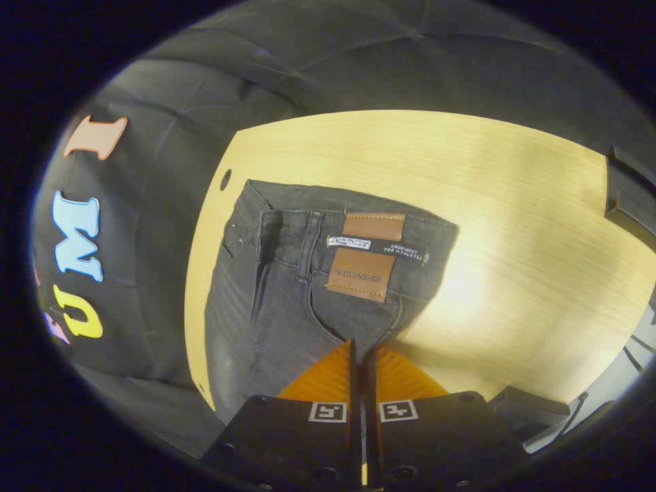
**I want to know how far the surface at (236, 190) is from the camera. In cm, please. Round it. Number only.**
40

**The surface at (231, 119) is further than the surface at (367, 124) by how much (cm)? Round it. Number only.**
41

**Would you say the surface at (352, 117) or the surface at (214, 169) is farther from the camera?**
surface at (214, 169)

